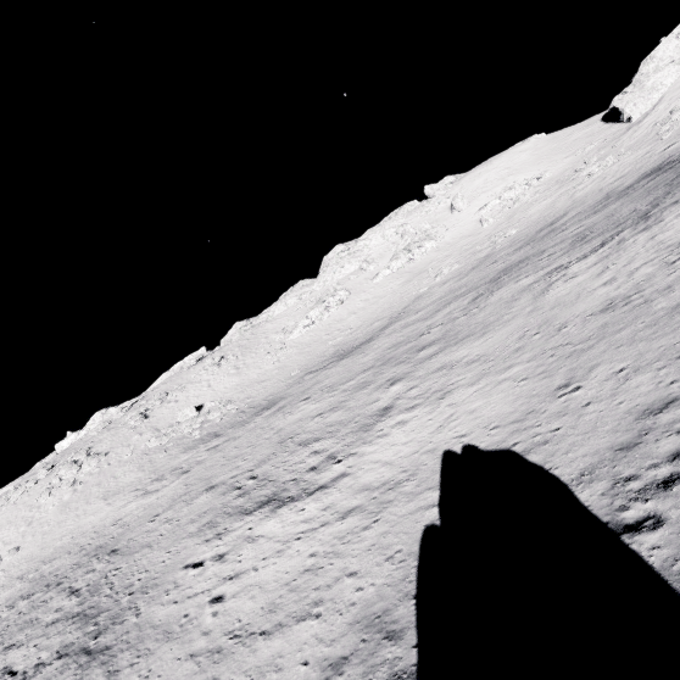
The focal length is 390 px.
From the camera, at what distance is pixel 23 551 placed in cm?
3402

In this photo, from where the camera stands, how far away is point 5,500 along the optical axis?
155ft

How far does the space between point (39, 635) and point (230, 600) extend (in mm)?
12137

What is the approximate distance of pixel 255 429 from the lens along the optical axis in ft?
105

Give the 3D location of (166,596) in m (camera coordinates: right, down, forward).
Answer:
(-7.31, 10.80, 16.00)

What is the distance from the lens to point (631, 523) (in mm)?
8042

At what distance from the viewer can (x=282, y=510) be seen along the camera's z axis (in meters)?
17.9

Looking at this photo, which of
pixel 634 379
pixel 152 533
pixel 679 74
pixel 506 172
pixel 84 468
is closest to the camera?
pixel 634 379

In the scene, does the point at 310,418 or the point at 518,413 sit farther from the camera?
the point at 310,418

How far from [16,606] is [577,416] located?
110ft

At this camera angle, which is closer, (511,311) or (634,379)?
(634,379)

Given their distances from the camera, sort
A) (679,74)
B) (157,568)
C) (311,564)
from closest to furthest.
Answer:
(311,564) < (157,568) < (679,74)

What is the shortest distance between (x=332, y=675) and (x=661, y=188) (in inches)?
1214

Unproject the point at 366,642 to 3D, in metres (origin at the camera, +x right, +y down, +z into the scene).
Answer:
(0.64, 7.45, 9.29)

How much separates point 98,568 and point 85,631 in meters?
6.58

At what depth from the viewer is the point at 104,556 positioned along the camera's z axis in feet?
77.0

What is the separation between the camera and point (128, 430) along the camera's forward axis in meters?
47.7

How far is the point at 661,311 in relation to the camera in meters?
13.6

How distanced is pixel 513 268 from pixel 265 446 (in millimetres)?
23446

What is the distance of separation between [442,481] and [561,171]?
184ft

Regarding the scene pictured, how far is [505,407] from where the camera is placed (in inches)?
597

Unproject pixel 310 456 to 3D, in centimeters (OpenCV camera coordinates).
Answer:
(-168, 655, 2159)
